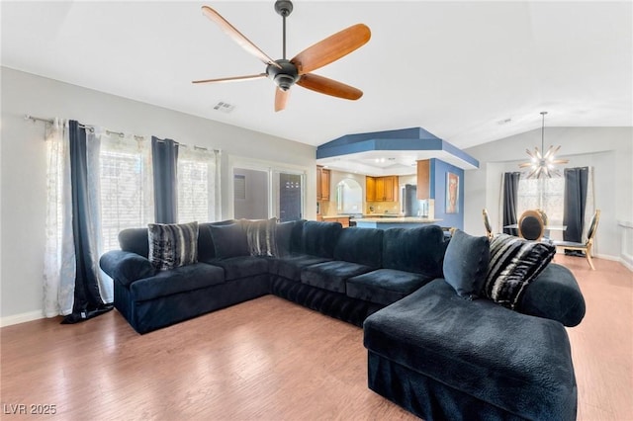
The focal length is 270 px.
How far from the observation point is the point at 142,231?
10.6ft

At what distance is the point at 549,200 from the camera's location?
6965 mm

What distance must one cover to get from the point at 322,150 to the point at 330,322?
13.3ft

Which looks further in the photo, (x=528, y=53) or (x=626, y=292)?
(x=626, y=292)

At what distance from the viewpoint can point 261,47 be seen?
2666 mm

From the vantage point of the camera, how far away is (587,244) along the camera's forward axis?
509cm

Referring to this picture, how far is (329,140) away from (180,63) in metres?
3.43

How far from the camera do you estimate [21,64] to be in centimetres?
263

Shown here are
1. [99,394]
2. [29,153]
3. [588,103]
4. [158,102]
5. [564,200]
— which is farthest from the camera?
[564,200]

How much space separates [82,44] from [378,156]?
186 inches

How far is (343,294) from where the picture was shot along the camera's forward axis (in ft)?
9.03

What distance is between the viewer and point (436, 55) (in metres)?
3.01

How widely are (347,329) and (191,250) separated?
6.70 feet

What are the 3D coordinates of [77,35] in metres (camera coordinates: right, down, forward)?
(-2.08, -1.53, 2.33)

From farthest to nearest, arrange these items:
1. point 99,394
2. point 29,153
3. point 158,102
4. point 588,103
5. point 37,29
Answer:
point 588,103
point 158,102
point 29,153
point 37,29
point 99,394

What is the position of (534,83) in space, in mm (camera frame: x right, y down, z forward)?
(3173, -1849, 3889)

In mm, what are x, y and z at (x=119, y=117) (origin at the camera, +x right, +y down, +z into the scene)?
(-2457, -1164, 3328)

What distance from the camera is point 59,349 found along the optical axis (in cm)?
225

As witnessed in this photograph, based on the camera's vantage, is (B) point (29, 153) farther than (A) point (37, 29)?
Yes

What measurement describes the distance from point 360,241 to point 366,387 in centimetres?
176

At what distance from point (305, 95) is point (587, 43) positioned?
10.5 feet

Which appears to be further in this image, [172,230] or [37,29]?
[172,230]

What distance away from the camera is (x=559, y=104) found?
4.73m
